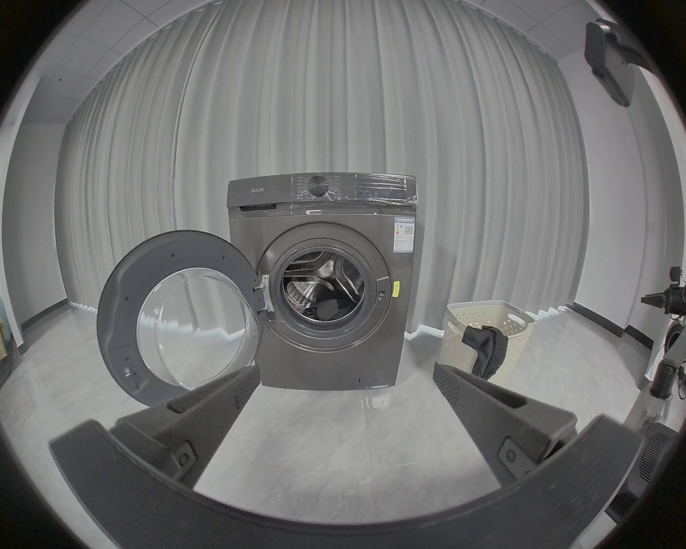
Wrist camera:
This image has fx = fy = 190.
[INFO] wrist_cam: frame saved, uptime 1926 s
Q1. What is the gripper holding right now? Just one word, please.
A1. Nothing

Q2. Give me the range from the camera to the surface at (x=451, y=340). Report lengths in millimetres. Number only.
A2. 676

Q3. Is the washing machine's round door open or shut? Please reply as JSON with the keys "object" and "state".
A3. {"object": "washing machine door", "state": "open"}

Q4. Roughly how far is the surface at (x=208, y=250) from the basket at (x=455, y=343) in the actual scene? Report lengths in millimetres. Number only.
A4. 879

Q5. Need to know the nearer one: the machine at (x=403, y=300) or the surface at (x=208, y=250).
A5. surface at (x=208, y=250)

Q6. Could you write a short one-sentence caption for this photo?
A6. A dark front-loading washing machine stands before pale curtains, with a laundry basket beside it.

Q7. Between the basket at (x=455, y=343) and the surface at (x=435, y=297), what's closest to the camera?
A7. basket at (x=455, y=343)

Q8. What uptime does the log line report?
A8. 1926 s

